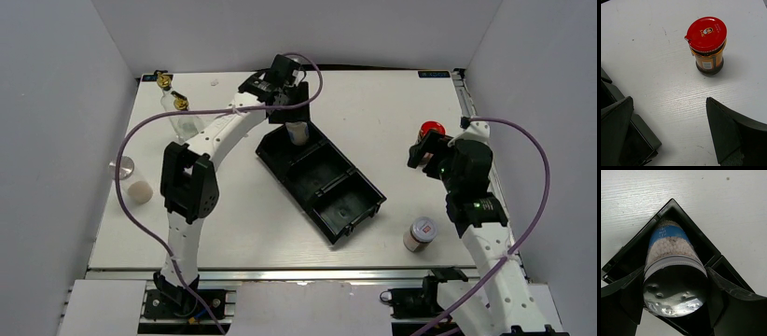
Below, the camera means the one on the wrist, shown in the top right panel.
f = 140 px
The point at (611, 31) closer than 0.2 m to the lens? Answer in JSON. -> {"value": false}
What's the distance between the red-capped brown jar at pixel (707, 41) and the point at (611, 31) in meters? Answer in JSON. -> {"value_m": 0.401}
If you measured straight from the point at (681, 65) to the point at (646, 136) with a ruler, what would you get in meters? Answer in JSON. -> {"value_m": 0.198}
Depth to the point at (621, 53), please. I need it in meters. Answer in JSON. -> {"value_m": 0.429}
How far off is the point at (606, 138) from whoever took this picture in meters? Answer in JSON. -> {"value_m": 0.090}
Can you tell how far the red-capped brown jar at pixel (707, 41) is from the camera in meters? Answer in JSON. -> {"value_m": 0.224}
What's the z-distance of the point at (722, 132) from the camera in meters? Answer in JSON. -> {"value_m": 0.102}
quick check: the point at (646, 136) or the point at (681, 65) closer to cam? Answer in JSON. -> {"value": "point at (646, 136)"}
